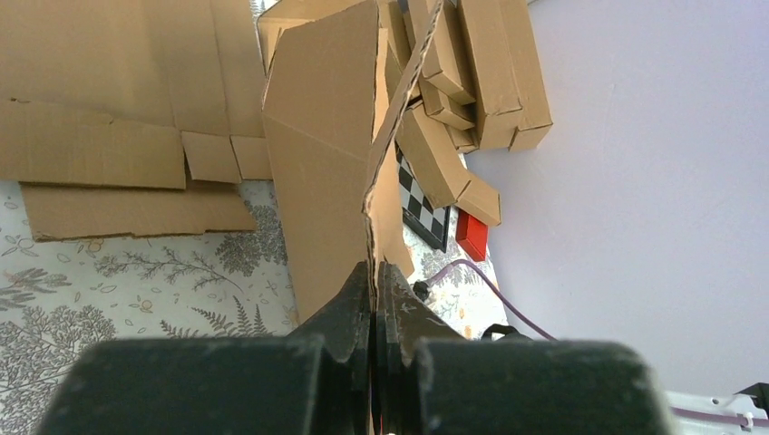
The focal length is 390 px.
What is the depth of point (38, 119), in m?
0.295
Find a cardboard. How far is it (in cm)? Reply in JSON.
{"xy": [487, 24], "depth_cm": 65.6}
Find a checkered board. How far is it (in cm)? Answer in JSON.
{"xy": [425, 219], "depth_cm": 68.7}
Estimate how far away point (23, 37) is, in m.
0.304
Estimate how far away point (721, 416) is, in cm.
40.2
